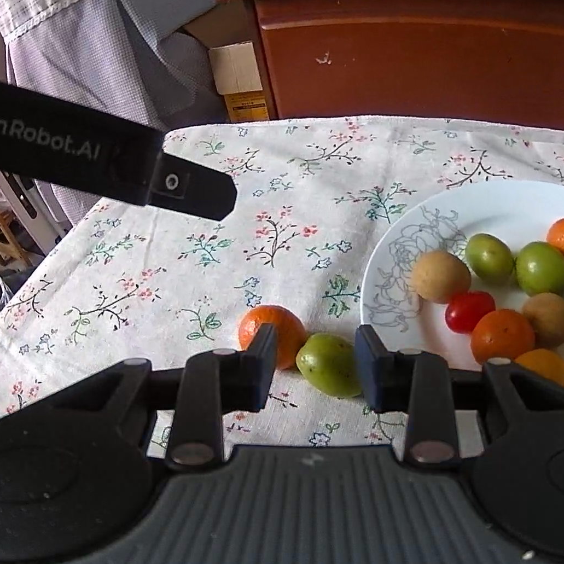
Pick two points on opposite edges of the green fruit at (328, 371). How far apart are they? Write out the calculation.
Real size ≈ 3.0 cm
Endpoints: (320, 333), (333, 396)
Size in the image = √((333 - 320)² + (396 - 333)²) = 64 px
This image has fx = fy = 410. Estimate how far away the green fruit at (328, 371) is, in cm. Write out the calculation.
Distance from the camera = focal length × real size / size in the image = 410 × 3.0 / 64 = 19.2 cm
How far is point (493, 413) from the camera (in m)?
0.071
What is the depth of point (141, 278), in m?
0.269
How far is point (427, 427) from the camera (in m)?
0.064
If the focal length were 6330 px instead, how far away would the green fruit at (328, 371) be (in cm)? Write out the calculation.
Distance from the camera = focal length × real size / size in the image = 6330 × 3.0 / 64 = 296.7 cm
